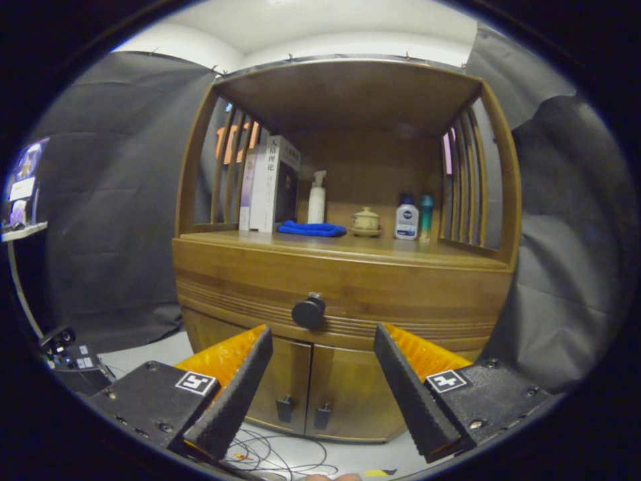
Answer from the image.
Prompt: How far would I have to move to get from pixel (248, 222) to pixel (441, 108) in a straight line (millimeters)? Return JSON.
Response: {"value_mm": 568}

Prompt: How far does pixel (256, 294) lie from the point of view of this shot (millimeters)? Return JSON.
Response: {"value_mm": 291}

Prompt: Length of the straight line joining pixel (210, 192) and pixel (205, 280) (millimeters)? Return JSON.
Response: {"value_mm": 941}

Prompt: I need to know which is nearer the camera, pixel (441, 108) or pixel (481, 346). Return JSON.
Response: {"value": "pixel (481, 346)"}

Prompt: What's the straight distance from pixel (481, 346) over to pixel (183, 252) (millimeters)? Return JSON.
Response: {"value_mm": 511}

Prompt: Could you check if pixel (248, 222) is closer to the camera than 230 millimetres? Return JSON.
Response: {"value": false}

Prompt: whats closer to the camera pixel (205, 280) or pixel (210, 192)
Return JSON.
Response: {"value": "pixel (205, 280)"}

